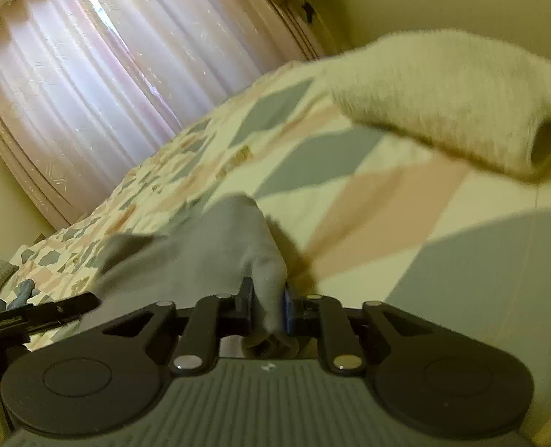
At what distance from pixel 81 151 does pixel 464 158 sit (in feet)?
7.47

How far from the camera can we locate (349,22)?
1.57 metres

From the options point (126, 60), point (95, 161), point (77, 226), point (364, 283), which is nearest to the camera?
point (364, 283)

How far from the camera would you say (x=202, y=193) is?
1.628 ft

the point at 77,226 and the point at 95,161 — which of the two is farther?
the point at 95,161

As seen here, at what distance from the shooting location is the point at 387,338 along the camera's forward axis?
0.07 meters

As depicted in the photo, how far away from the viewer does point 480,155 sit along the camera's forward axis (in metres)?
0.15

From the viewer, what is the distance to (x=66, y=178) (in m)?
1.72

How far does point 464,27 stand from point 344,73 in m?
1.22

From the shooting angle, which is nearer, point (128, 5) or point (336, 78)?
point (336, 78)

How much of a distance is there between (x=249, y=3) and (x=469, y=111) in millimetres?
2025

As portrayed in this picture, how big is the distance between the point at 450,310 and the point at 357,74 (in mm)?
277

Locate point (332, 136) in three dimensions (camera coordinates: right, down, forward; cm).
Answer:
(7.5, -11.5, 34.6)

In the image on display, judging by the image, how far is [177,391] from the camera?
4.7 centimetres

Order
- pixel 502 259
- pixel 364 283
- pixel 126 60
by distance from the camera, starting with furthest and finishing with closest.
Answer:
pixel 126 60
pixel 364 283
pixel 502 259

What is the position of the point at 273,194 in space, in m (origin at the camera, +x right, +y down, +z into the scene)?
(-0.003, -0.033, 0.311)

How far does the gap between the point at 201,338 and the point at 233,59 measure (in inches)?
78.89

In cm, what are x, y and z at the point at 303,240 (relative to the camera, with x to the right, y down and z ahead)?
(2.4, 1.5, 23.4)

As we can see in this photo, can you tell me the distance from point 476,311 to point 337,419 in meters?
0.09

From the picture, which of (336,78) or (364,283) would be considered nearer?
(364,283)

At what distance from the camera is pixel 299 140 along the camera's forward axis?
382mm

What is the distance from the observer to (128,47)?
1.41 meters

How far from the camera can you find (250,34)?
159.9cm
